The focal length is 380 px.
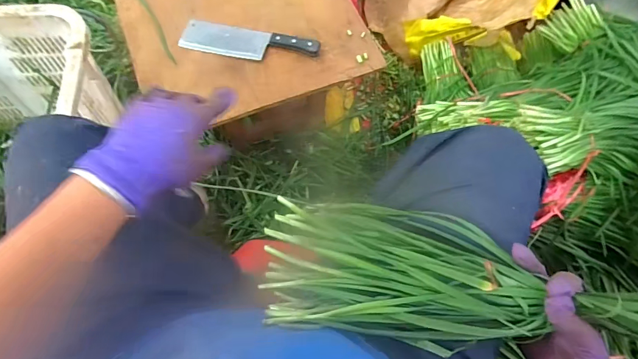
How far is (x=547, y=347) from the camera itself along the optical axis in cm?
37.5

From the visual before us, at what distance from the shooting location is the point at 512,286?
1.182 ft

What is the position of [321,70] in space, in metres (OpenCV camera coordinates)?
(0.004, -0.208, 0.736)

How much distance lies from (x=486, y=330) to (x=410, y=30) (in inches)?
31.91

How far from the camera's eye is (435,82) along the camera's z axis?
92.4 cm

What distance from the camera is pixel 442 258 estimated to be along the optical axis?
37.6 cm

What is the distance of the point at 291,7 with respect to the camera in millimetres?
801

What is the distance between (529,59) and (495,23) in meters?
0.14

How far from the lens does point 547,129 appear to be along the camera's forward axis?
58.0cm

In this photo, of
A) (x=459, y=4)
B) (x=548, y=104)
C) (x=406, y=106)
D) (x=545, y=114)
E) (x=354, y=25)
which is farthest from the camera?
(x=459, y=4)

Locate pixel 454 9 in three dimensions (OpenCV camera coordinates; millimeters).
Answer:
(413, -519, 1173)

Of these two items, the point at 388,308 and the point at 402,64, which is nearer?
the point at 388,308

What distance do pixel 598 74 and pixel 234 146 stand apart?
2.438ft

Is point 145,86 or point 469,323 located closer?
point 469,323

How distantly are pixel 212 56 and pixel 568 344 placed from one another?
0.71m

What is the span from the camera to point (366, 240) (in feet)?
1.25

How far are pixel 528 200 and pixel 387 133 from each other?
57.1cm

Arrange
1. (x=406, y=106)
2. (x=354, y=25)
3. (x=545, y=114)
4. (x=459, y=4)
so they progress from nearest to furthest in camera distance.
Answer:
(x=545, y=114)
(x=354, y=25)
(x=406, y=106)
(x=459, y=4)

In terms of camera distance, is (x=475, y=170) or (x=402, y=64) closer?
(x=475, y=170)

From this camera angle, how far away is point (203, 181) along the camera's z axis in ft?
2.76

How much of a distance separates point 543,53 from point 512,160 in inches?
24.95

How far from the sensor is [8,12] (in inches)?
26.51

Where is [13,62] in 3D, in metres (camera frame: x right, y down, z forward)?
(-0.605, -0.232, 0.762)
